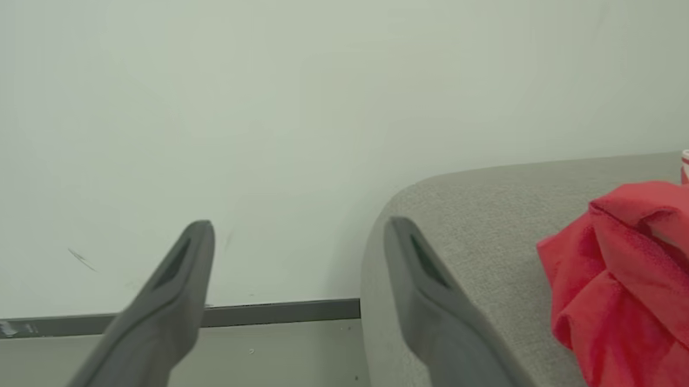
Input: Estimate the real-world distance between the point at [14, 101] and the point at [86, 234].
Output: Just about 8.7 inches.
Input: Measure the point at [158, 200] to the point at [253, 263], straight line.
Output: Around 7.1 inches, point to point.
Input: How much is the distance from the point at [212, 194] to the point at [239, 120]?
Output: My estimate is 4.8 inches.
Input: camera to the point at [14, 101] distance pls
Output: The camera is 20.3 inches from the point at [14, 101].
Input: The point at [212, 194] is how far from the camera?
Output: Approximately 24.1 inches.
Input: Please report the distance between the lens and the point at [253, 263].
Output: It's 26.8 inches away.
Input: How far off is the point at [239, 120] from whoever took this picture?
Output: Its depth is about 22.1 inches.
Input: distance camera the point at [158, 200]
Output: I'd say 24.0 inches.
